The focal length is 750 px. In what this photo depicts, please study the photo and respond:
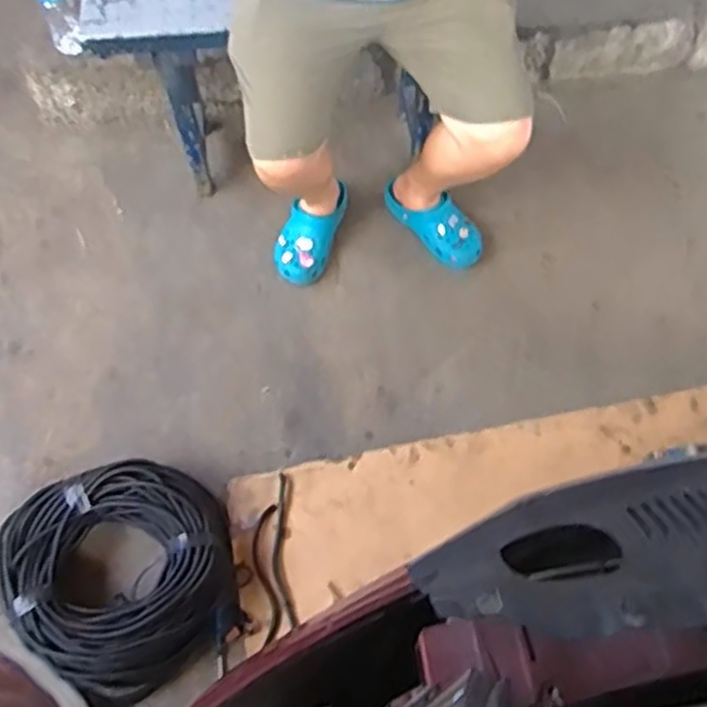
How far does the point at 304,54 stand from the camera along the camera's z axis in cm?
136.1

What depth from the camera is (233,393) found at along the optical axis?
1656 millimetres

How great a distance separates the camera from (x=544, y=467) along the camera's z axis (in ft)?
5.06

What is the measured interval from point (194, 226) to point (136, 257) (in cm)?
16.3

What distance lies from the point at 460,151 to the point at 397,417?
22.40 inches

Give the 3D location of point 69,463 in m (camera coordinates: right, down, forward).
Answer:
(-0.591, 0.230, 1.567)

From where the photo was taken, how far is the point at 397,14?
1.36m

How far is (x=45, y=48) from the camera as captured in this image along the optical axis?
189.3 cm

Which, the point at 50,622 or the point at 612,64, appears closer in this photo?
the point at 50,622

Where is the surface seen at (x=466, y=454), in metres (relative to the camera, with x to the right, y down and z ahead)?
(0.239, 0.212, 1.576)

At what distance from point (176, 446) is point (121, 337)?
0.34 m

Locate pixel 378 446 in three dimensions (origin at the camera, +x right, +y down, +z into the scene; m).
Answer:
(0.054, 0.197, 1.587)

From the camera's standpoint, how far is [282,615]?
141.0 cm

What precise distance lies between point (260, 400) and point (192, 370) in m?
0.18

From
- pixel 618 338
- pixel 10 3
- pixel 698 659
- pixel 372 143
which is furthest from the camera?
pixel 10 3

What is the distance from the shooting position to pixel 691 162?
202.5 centimetres

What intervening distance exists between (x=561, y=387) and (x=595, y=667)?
0.87m

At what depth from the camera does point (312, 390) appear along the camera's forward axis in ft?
5.41

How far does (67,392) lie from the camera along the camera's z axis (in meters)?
1.63

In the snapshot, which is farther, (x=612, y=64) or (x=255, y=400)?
(x=612, y=64)

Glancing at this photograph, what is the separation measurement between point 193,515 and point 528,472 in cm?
67.4

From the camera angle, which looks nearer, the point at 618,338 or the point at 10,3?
the point at 618,338

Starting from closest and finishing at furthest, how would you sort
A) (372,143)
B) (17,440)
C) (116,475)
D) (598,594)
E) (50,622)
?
(598,594) < (50,622) < (116,475) < (17,440) < (372,143)
